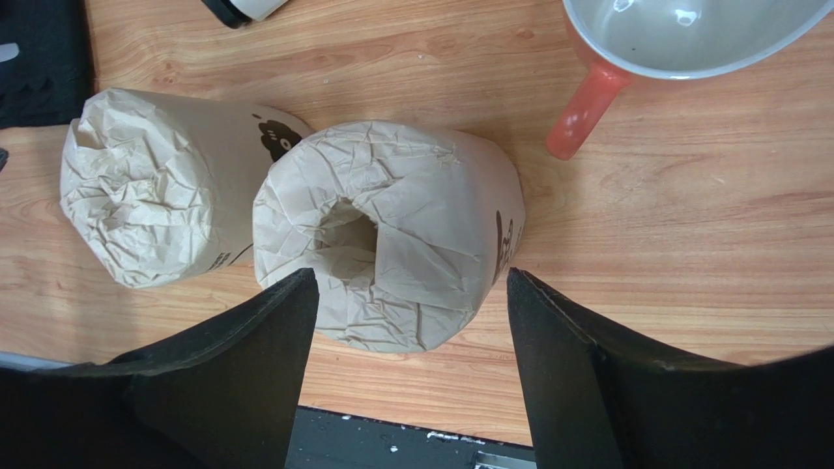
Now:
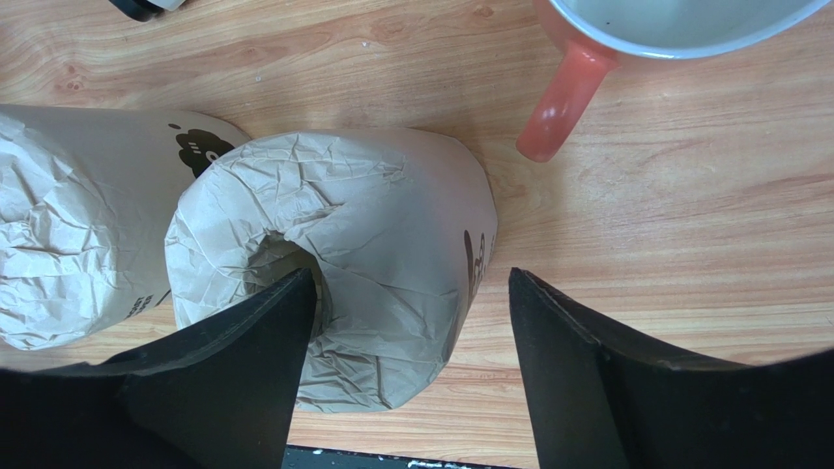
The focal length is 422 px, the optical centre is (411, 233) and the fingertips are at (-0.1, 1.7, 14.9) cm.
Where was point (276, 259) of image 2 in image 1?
[339, 224]
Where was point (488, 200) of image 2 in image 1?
[518, 194]
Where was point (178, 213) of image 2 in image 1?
[267, 181]
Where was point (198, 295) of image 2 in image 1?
[276, 247]
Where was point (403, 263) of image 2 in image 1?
[447, 227]
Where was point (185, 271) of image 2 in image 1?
[267, 228]
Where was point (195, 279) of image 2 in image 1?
[275, 234]
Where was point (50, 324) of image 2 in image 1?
[156, 265]
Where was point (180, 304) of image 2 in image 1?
[260, 255]
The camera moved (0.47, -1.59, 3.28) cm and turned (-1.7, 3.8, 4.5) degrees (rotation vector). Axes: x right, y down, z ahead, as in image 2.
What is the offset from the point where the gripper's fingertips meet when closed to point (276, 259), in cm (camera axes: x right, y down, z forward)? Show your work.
Same point in image 1: (339, 224)
Lens distortion: small
With the camera's turn undone = (339, 224) rotated by (1.7, -3.8, -4.5) degrees = (309, 218)
Parallax in y = 218 - 259 = -41 px
Pixels from centre = 218 - 233 = -15 px
Depth = (focal length · move down - pixels from centre · move ahead) / parallax = (422 · (-1.59) - (-15) · 3.28) / (-41) = (-670.98 - (-49.2)) / (-41) = -621.78 / (-41) = 15.2 cm
Right of the camera = (x - centre x) · depth / focal length = (276 - 411) · 15.2 / 422 = -4.9 cm
Down from the camera = (y - centre y) · depth / focal length = (259 - 233) · 15.2 / 422 = 0.9 cm
Offset = (right, down, depth) - fingertips = (-4.9, 0.9, 15.2) - (-0.1, 1.7, 14.9) = (-4.8, -0.8, 0.3) cm
Is that point where the fingertips would close? maybe
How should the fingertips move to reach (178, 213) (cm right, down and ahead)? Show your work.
Same point in image 1: (267, 181)
Lens distortion: small
With the camera's turn undone = (267, 181) rotated by (1.7, -3.8, -4.5) degrees = (230, 180)
Parallax in x = 230 - 178 = 52 px
Pixels from centre = 230 - 411 = -181 px
Depth = (focal length · move right - pixels from centre · move ahead) / parallax = (422 · 0.47 - (-181) · 3.28) / 52 = (198.34 - (-593.68)) / 52 = 792.02 / 52 = 15.2 cm
Right of the camera = (x - centre x) · depth / focal length = (178 - 411) · 15.2 / 422 = -8.4 cm
Down from the camera = (y - centre y) · depth / focal length = (213 - 233) · 15.2 / 422 = -0.7 cm
Offset = (right, down, depth) - fingertips = (-8.4, -0.7, 15.2) - (-0.1, 1.7, 14.9) = (-8.3, -2.4, 0.3) cm
Is that point where the fingertips would close? no
